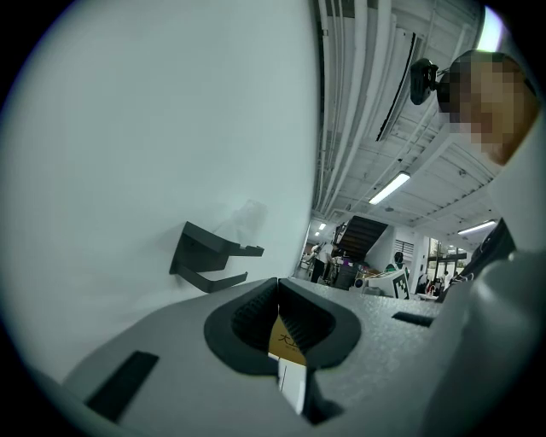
1. Estimate, in the real 3D scene, the distance from the holder at x=212, y=262 to pixel x=267, y=229. [centimetres] Answer in a sentence.
The Euclidean distance from the holder at x=212, y=262 to pixel x=267, y=229 measures 33.9 cm.
2. Pixel x=365, y=181 is further than the roll at x=246, y=221 by how much in centimetres? Answer in a sentence.
Depth-wise, pixel x=365, y=181 exceeds the roll at x=246, y=221 by 209.5 cm.
3. Estimate how far from the lens the holder at x=212, y=262 is. [centimetres] Answer in a sentence.
The range from the camera to the holder at x=212, y=262 is 27.6 cm.
4. When you look at this picture and think about how far things are from the camera, which would you say is nearer, pixel x=343, y=136 or pixel x=170, y=184? Answer in a sentence.
Between pixel x=343, y=136 and pixel x=170, y=184, the one more in the foreground is pixel x=170, y=184.
5. Which of pixel x=294, y=199 and pixel x=350, y=218 is the camera farther from? Answer in a sentence.
Given pixel x=294, y=199 and pixel x=350, y=218, the farther one from the lens is pixel x=350, y=218.
6. I'd like the distance from the camera to pixel x=277, y=195. [centimetres] Answer in a sentence.
Looking through the camera, pixel x=277, y=195 is about 60.5 cm away.
7. Quick one: depth of pixel x=267, y=229 in centimetres? Answer in a sentence.
Seen from the camera, pixel x=267, y=229 lies at a depth of 59.0 cm.
